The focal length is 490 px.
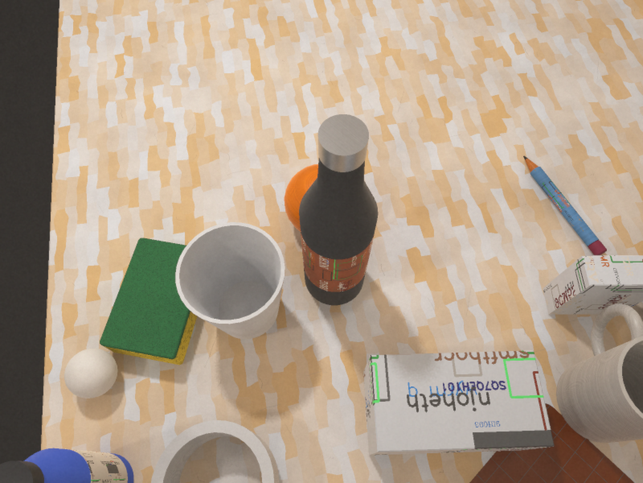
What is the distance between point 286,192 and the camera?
48.0 cm

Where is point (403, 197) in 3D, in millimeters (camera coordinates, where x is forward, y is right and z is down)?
(535, 90, -48)

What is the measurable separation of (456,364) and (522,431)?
6.6 cm

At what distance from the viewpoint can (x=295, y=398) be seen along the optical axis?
17.51 inches

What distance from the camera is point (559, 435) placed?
16.95 inches

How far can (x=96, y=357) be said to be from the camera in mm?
423

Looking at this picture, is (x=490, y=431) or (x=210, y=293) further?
(x=210, y=293)

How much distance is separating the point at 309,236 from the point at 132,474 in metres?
0.257

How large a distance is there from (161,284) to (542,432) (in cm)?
34.5

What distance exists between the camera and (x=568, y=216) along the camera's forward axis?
51.4 cm

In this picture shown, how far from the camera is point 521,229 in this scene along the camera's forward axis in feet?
1.699

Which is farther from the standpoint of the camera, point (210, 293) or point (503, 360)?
point (210, 293)

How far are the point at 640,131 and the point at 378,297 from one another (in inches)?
14.82

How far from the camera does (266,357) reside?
46.0cm

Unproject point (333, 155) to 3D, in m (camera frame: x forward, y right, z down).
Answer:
(0.282, 0.007, -0.049)

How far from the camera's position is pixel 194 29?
2.113 ft

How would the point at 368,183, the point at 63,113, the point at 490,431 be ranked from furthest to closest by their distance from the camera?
the point at 63,113 → the point at 368,183 → the point at 490,431
